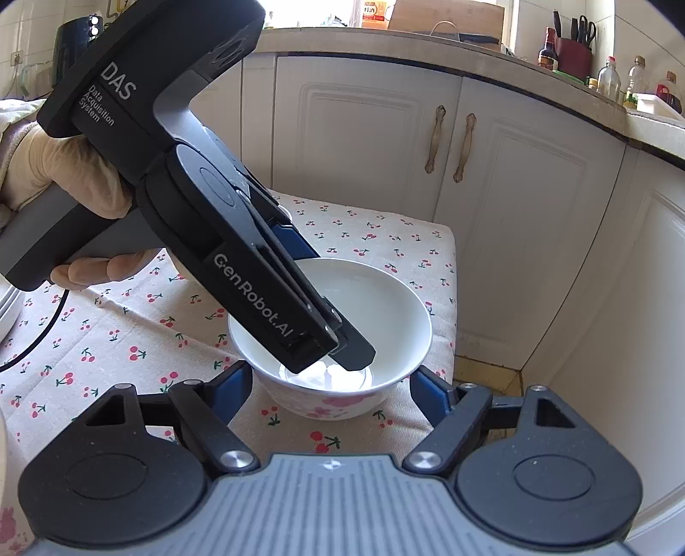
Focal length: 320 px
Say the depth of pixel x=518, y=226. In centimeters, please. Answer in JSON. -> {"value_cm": 57.8}
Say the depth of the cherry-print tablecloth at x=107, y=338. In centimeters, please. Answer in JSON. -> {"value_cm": 21.0}
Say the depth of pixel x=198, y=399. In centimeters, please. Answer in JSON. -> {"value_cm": 8.1}
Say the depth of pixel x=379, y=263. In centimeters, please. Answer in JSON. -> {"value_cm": 31.5}
